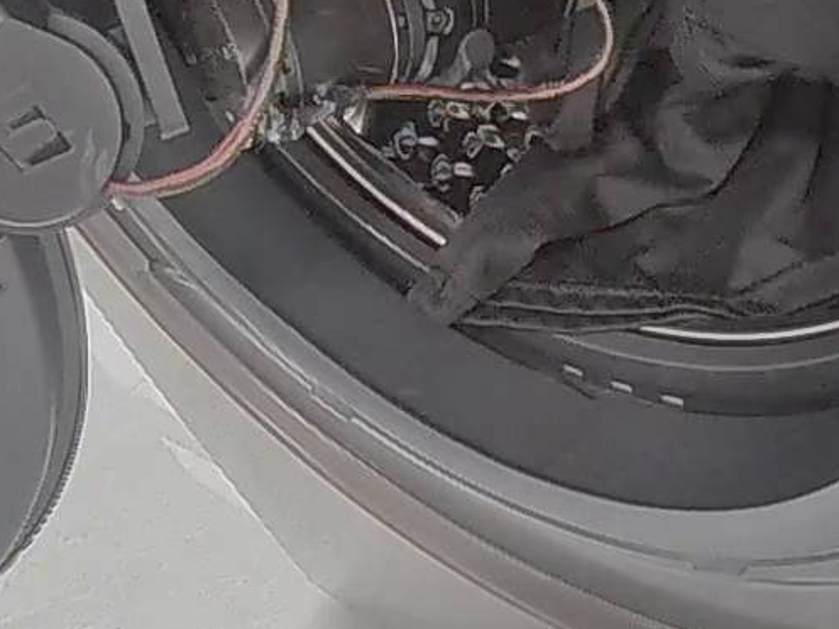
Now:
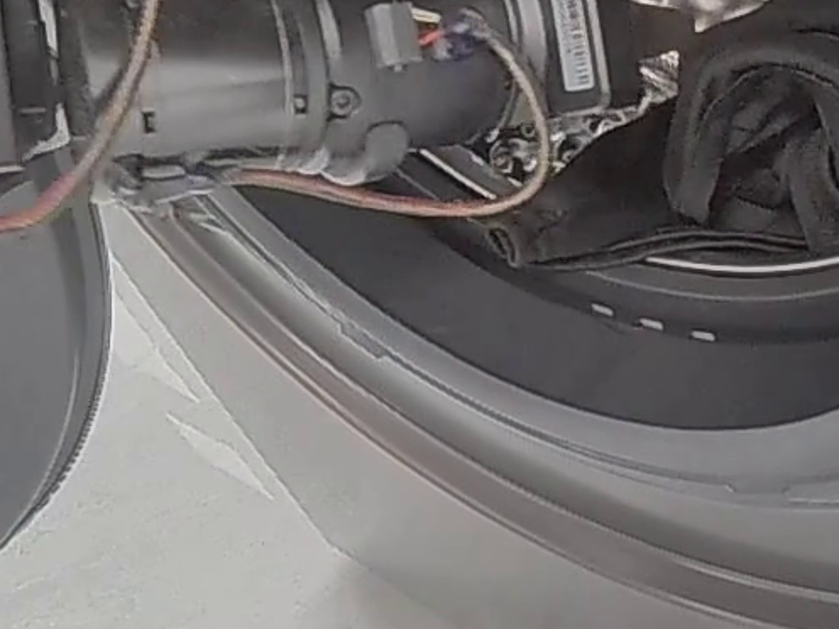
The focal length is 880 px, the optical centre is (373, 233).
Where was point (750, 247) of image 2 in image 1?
[716, 317]
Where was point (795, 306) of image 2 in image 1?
[762, 379]
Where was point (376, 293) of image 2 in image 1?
[344, 356]
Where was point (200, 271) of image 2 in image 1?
[176, 324]
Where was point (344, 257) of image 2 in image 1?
[312, 319]
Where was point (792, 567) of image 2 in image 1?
out of view
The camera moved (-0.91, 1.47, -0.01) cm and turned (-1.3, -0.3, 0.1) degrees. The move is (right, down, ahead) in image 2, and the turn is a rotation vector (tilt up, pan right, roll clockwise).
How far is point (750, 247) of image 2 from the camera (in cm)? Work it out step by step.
Same point in image 1: (716, 317)
Lens distortion: too large to triangulate
Estimated depth ≈ 28.7 cm
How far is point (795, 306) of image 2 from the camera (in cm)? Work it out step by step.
Same point in image 1: (762, 379)
Lens distortion: too large to triangulate
Estimated depth ≈ 25.1 cm
